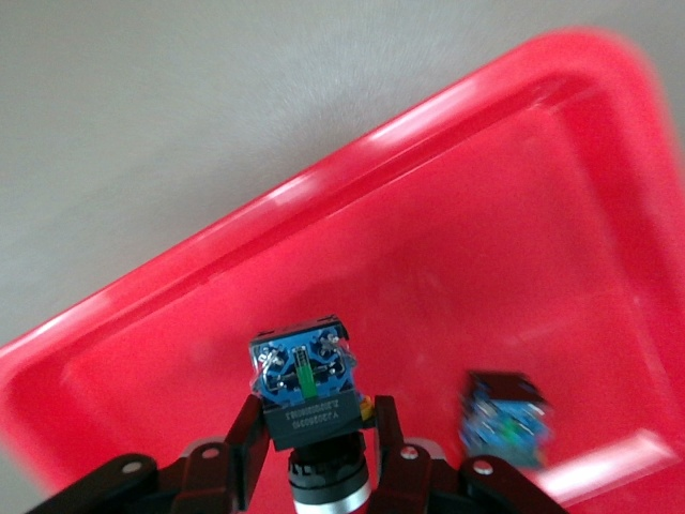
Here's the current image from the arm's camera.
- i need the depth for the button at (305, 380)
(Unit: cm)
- 14.1 cm.
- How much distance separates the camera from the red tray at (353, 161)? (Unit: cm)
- 16.4 cm.
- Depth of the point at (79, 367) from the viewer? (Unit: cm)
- 22.1 cm.
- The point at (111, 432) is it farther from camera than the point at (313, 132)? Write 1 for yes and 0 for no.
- 1
